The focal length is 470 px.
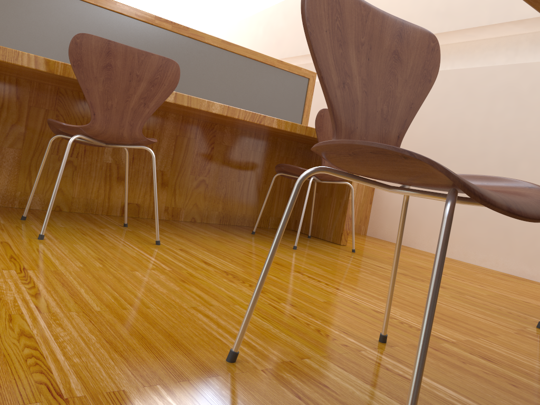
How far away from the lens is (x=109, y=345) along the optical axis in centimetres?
80

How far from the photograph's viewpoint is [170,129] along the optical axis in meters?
2.44

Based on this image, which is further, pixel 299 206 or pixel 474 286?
pixel 299 206

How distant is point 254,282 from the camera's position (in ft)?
4.67

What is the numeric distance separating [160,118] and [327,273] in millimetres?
1221

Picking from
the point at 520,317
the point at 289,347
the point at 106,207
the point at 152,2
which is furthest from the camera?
the point at 152,2

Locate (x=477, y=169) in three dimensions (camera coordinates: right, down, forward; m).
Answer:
(1.27, -0.21, 2.86)

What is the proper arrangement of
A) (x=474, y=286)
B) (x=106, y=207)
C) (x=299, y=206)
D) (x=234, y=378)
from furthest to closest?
(x=299, y=206) > (x=106, y=207) > (x=474, y=286) > (x=234, y=378)

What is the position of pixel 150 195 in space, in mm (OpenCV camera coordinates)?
(-622, -34, 2425)

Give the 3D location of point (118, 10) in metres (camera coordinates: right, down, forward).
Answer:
(-0.72, -0.92, 2.23)

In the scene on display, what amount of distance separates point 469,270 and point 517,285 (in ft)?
0.87

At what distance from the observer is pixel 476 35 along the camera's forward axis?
3107mm

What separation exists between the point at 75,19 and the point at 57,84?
1.24ft

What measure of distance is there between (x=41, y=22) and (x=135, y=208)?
94 centimetres

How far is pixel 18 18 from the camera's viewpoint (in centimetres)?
201

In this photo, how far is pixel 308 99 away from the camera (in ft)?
9.81

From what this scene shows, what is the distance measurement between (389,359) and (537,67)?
2366 mm

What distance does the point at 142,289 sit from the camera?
116 centimetres

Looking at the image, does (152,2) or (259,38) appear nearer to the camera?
(259,38)

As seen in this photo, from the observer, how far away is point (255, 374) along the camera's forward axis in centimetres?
78

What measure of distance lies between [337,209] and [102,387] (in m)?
2.16

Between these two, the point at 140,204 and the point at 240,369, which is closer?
the point at 240,369

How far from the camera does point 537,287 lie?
7.60 ft
